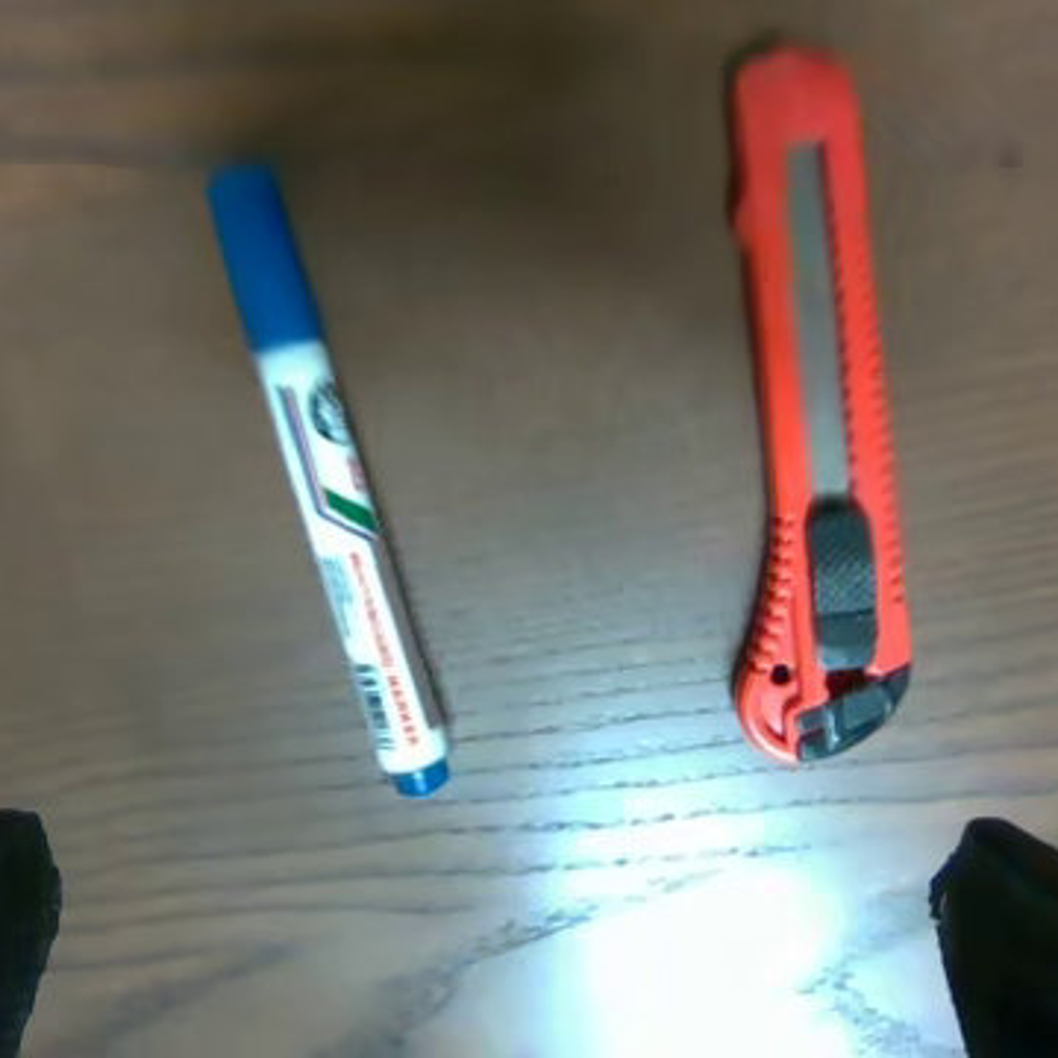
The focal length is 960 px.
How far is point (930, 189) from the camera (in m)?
0.197
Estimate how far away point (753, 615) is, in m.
0.212
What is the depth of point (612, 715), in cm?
21.7
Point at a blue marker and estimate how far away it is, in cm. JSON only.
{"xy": [327, 533], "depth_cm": 19.9}
